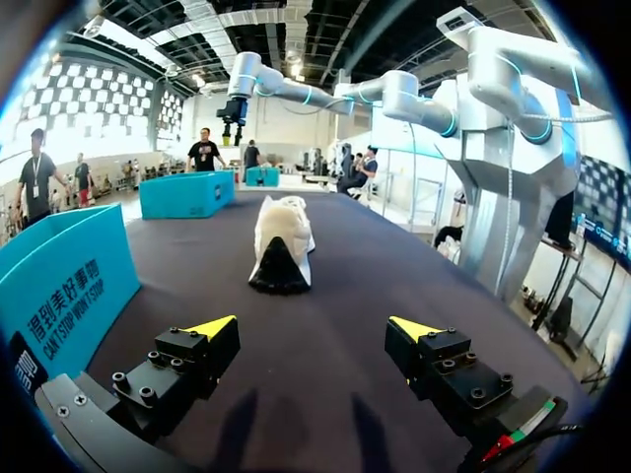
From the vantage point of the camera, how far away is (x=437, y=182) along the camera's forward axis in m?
2.876

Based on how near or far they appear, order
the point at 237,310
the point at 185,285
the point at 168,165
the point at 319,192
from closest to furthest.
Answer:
the point at 237,310 < the point at 185,285 < the point at 319,192 < the point at 168,165

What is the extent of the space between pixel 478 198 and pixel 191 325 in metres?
0.914

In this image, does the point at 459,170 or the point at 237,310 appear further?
the point at 459,170

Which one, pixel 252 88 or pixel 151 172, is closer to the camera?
pixel 252 88

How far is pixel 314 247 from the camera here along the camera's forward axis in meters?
0.455

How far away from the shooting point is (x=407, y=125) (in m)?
1.709

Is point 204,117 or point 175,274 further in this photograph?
point 204,117

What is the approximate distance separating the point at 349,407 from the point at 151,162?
7.401 m

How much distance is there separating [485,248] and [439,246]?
2.016 metres

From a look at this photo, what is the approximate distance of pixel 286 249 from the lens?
0.899 ft

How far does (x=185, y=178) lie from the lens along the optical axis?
0.559 m

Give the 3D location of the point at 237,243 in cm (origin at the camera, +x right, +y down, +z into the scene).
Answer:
(-17.1, 0.6, 44.6)

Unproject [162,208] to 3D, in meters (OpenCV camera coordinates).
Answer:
(-0.528, -0.115, 0.582)

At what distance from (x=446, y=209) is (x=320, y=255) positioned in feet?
10.888

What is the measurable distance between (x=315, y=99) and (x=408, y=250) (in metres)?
0.763

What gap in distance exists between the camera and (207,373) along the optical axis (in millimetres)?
69

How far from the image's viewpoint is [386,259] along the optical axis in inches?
16.80

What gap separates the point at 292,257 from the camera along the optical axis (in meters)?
0.282

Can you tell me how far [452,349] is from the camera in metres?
0.061

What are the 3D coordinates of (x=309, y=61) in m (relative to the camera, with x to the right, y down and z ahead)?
(-0.139, -5.381, 4.518)

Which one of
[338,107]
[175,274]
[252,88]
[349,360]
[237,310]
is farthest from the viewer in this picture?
[338,107]

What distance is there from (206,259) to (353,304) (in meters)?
0.282
